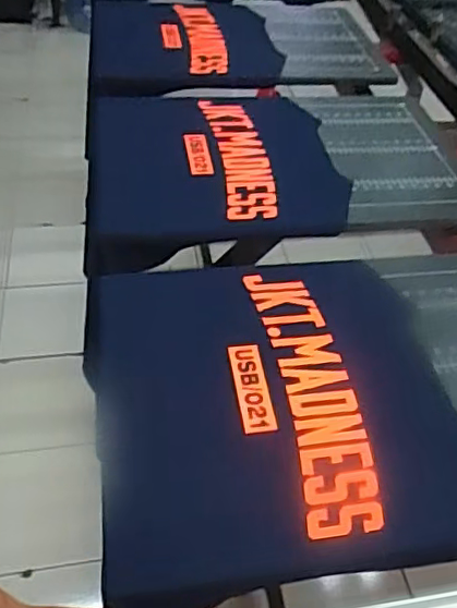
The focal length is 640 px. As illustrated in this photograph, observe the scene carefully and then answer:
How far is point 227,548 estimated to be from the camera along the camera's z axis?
0.550m

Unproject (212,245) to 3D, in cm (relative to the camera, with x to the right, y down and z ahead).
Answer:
(-2.2, -8.0, 88.3)

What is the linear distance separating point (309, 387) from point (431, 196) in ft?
1.413

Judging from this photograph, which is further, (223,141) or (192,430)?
(223,141)

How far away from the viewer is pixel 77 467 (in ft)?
4.812

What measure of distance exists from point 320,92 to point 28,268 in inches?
43.82

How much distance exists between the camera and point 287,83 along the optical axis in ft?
3.849

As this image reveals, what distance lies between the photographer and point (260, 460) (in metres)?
0.614

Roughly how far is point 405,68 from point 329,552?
115.0 cm

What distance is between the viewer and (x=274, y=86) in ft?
3.834

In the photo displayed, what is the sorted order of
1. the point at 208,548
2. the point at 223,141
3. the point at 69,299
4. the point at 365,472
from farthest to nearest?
1. the point at 69,299
2. the point at 223,141
3. the point at 365,472
4. the point at 208,548

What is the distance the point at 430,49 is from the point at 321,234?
708 mm

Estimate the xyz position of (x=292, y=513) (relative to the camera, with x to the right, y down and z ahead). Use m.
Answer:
(0.058, 0.190, 0.570)

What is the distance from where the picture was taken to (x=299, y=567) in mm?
545

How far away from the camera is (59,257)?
194.8cm

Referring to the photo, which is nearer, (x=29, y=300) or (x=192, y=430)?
(x=192, y=430)

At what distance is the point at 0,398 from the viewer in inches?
64.75

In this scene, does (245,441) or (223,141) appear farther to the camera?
(223,141)

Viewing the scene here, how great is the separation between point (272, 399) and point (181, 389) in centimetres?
9.8

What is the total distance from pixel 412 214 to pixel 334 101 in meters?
0.328

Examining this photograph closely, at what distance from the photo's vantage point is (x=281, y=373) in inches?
27.37

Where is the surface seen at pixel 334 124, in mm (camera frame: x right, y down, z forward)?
(180, -304, 1073)

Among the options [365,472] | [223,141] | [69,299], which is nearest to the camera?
[365,472]
